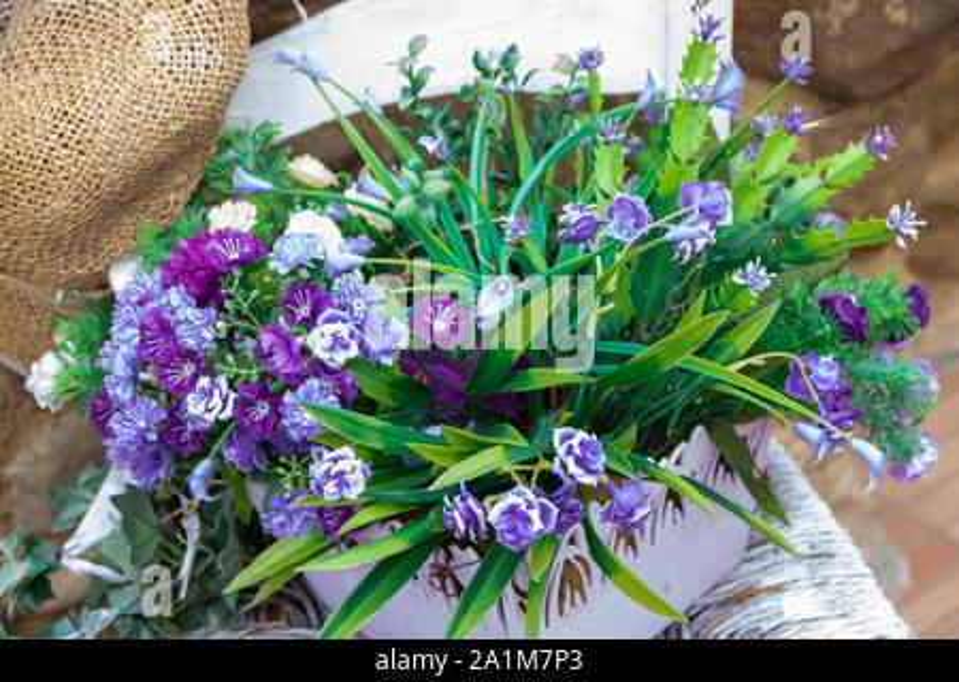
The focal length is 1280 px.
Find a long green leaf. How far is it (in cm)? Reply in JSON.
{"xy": [376, 548], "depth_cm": 74.3}
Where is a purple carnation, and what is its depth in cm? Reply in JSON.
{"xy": [523, 518], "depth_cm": 68.9}
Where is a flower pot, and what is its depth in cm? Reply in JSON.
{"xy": [574, 574], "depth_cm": 79.7}
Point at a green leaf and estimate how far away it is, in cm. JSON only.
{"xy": [371, 431], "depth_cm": 74.5}
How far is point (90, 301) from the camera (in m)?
0.938
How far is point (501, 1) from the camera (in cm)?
99.2
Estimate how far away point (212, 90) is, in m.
0.863
